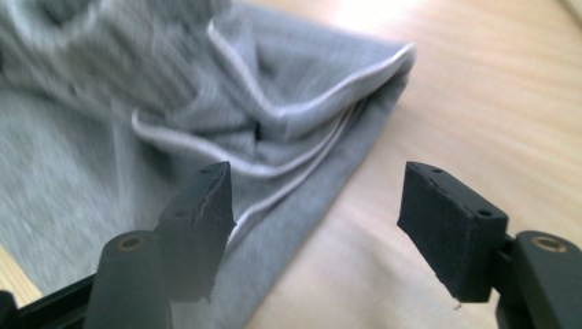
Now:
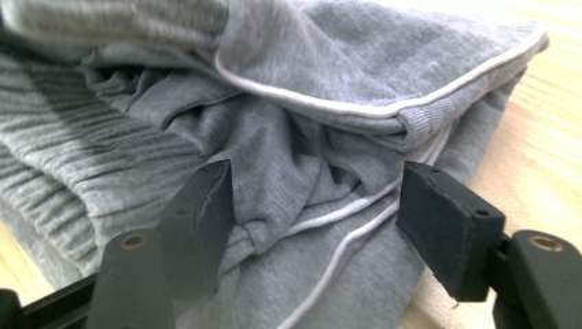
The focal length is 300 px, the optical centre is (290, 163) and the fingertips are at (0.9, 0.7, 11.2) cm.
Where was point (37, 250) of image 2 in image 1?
out of view
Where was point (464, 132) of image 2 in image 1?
[356, 128]
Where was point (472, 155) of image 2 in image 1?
[357, 148]
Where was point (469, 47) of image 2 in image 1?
[341, 64]
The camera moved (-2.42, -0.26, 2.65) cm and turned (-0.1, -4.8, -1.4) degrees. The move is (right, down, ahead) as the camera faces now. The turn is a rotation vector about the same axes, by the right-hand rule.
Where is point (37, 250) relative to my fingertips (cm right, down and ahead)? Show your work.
In image 1: out of view, so can't triangulate
Depth ≈ 10.3 cm
Right of the camera = (x - centre x) * depth / focal length = (37 - 290) * 10.3 / 300 = -8.7 cm
Down from the camera = (y - centre y) * depth / focal length = (250 - 163) * 10.3 / 300 = 3.0 cm
Offset = (right, down, depth) - fingertips = (-8.7, 3.0, 10.3) - (0.9, 0.7, 11.2) = (-9.6, 2.3, -0.9) cm
Would closing now pinch that exact spot? no
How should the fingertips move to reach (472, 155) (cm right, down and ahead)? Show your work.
In image 1: (357, 148)
Lens distortion: small
Corrected for the turn = (357, 148) rotated by (0.1, 4.8, 1.4) degrees = (384, 149)
Disparity in x = 384 - 472 = -88 px
Pixels from centre = 384 - 290 = 94 px
Depth = (focal length * move right - pixels from centre * move ahead) / disparity = (300 * (-2.42) - 94 * 2.65) / (-88) = (-726 - 249.1) / (-88) = -975.1 / (-88) = 11.1 cm
Right of the camera = (x - centre x) * depth / focal length = (472 - 290) * 11.1 / 300 = 6.7 cm
Down from the camera = (y - centre y) * depth / focal length = (155 - 163) * 11.1 / 300 = -0.3 cm
Offset = (right, down, depth) - fingertips = (6.7, -0.3, 11.1) - (0.9, 0.7, 11.2) = (5.8, -1.0, -0.1) cm
Would closing now pinch that exact spot? no
